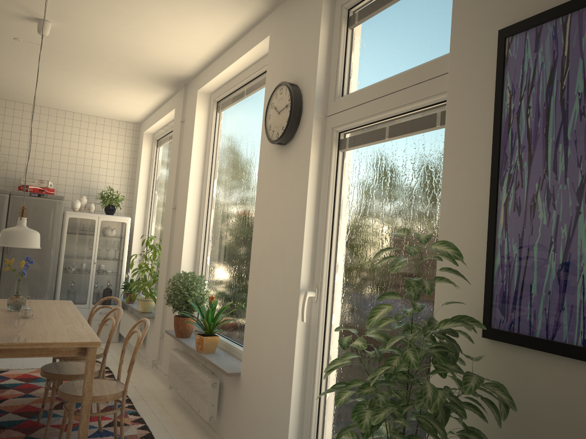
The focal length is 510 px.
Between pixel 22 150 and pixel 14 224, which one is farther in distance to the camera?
pixel 22 150

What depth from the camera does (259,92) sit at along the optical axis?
153 inches

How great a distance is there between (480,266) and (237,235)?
2.55 metres

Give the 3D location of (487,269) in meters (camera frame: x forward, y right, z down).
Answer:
(1.60, 0.61, 0.17)

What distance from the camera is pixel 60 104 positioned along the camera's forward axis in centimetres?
626

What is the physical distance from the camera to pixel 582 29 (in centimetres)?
141

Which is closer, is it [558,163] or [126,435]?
[558,163]

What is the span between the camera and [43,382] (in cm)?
443

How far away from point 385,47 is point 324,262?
1.11 metres

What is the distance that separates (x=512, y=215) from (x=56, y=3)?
11.0 ft

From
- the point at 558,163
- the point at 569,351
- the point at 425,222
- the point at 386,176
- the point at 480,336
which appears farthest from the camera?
the point at 386,176

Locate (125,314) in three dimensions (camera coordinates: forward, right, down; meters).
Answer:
(6.13, -2.03, 1.19)

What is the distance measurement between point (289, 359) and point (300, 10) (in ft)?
6.62

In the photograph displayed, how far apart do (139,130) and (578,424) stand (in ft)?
21.6

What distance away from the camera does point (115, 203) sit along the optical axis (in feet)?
21.4

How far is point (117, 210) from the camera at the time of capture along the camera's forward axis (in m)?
6.84

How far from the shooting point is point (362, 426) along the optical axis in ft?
4.30

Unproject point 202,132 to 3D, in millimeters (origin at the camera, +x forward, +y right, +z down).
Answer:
(4764, -846, -784)

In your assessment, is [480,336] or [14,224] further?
[14,224]

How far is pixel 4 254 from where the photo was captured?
5756mm

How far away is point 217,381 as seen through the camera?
3430 mm

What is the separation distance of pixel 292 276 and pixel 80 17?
2.54m

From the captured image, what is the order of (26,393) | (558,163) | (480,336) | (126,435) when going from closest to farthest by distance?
(558,163), (480,336), (126,435), (26,393)
